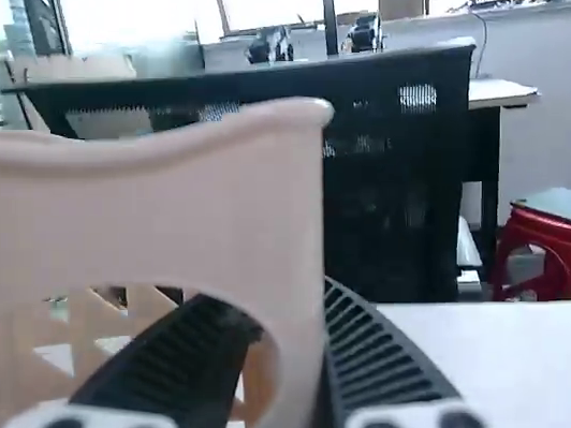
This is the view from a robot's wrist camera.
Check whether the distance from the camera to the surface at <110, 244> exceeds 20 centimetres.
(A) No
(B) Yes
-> A
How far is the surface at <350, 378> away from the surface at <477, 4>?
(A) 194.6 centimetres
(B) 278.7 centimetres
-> A
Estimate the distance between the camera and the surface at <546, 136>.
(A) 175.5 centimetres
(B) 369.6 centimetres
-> A
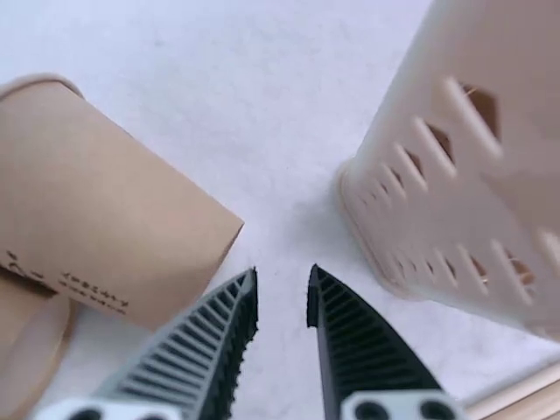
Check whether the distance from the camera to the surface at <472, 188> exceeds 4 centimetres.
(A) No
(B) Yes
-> B
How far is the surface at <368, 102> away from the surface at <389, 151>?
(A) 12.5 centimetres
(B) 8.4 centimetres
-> B
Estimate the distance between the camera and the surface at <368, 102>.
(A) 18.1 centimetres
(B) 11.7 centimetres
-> A
